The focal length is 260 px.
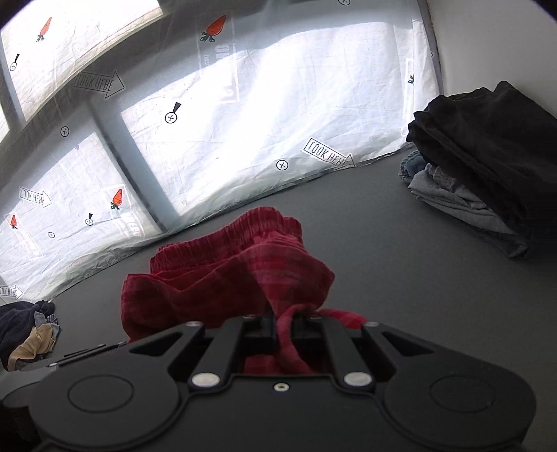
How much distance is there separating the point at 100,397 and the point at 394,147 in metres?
0.716

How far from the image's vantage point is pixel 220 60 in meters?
0.430

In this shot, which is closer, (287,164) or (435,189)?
(435,189)

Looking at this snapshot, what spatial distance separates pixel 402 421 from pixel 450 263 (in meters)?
0.374

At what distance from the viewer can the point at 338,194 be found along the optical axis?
0.558 meters

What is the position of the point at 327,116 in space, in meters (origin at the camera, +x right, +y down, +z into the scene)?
(0.103, -0.299, 0.567)

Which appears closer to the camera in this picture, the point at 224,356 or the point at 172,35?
the point at 224,356

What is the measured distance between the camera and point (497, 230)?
29.8 cm

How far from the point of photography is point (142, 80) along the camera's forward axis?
1.359 ft

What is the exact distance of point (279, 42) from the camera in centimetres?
42.8

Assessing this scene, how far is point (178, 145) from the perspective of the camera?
530mm

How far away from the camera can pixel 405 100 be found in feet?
1.742

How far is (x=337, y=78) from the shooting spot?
0.501 meters

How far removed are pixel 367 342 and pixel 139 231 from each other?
2.358 feet

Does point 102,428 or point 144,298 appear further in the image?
point 144,298

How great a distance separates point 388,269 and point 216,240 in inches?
11.60

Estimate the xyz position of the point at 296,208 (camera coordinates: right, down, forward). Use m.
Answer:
(0.027, -0.071, 0.565)

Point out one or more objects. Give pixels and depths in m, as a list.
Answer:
- printed white sheet (244,122): 0.535 m
- red shorts (223,275): 0.137 m
- grey table (383,243): 0.413 m
